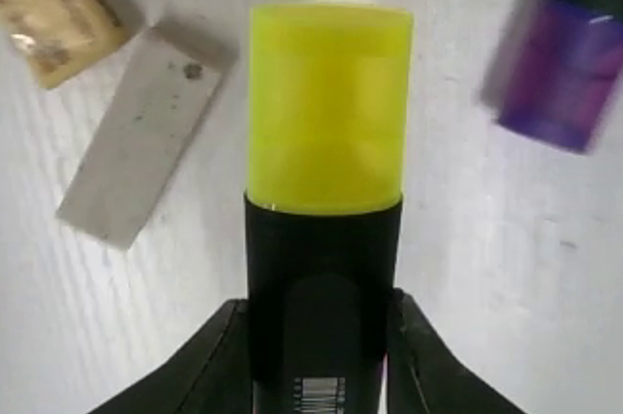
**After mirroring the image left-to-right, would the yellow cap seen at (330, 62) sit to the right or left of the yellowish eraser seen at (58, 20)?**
Left

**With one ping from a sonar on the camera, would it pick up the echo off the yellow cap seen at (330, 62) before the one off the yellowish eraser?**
Yes

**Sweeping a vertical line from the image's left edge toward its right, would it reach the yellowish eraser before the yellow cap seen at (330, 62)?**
Yes

